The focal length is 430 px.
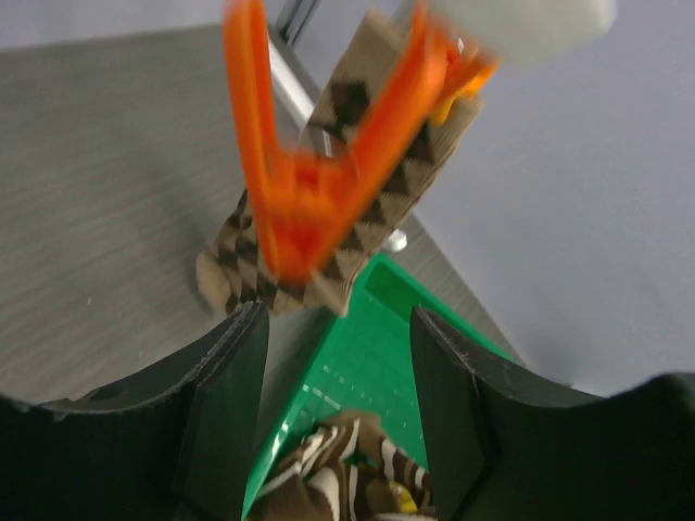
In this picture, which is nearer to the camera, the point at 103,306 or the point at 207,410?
the point at 207,410

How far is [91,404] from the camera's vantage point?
63mm

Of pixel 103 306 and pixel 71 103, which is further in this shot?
pixel 71 103

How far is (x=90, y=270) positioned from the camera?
0.381 meters

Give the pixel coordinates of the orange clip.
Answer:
(308, 205)

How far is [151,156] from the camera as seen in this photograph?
17.94 inches

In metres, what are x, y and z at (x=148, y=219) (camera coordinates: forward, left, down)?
(0.426, 0.201, -0.043)

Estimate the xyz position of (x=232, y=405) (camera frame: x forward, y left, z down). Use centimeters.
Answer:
(10.1, 2.8, 3.4)

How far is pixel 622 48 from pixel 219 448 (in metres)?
0.536

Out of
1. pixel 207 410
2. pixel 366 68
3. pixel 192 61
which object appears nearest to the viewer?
pixel 207 410

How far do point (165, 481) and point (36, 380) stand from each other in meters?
0.346

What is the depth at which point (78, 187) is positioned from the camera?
1.325 ft

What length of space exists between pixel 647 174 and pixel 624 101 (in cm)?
8.6

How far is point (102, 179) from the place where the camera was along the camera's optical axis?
1.373ft

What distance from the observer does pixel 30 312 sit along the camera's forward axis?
345mm

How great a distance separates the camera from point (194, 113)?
508 mm

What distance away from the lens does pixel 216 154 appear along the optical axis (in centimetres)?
50.0

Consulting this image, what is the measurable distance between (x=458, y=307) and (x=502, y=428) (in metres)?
0.565
